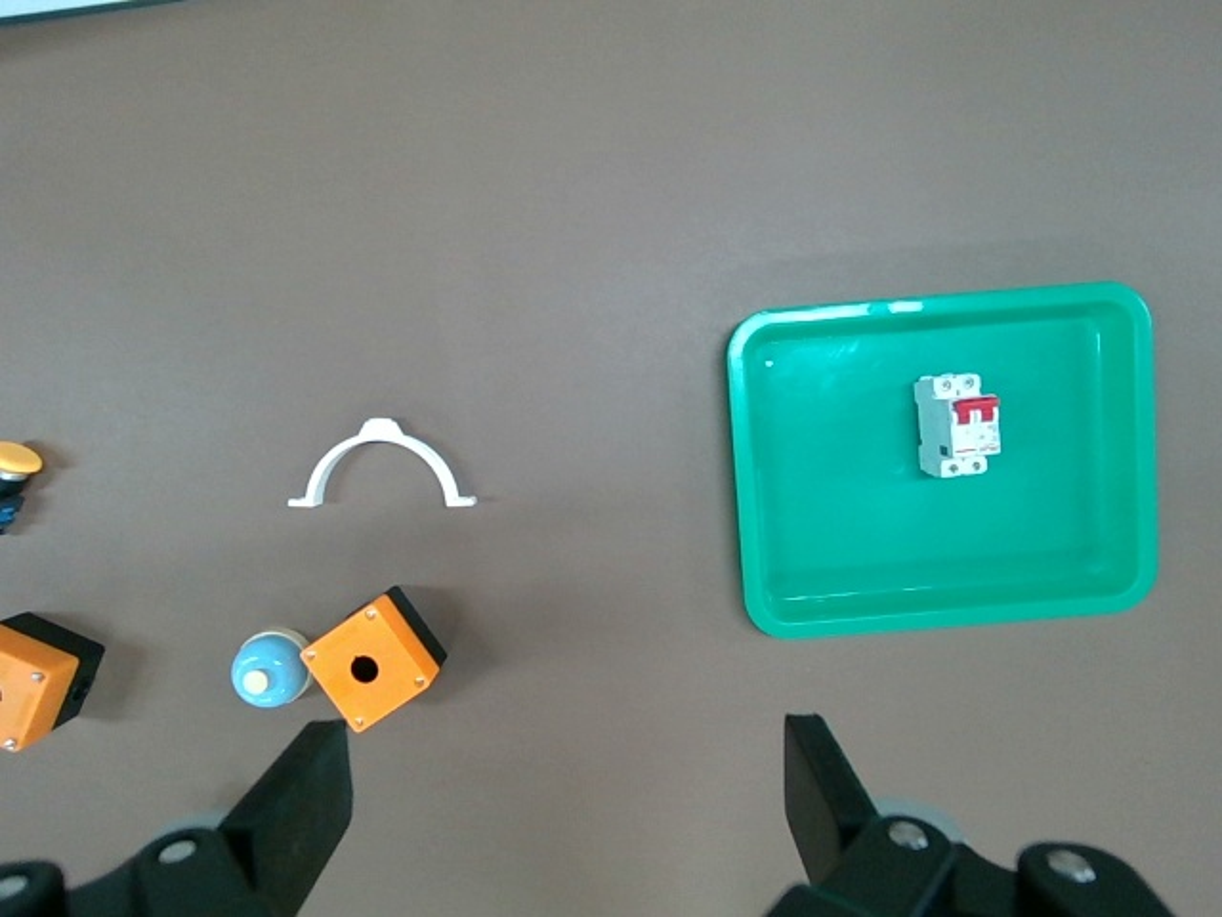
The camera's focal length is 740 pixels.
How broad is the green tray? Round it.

Roughly 34 centimetres.

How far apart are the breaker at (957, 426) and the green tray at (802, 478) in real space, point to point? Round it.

Roughly 13 centimetres.

